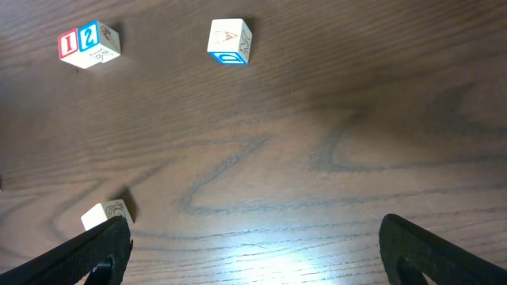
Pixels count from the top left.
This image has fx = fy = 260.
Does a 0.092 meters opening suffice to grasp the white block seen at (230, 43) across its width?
Yes

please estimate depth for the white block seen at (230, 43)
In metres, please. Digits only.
0.223

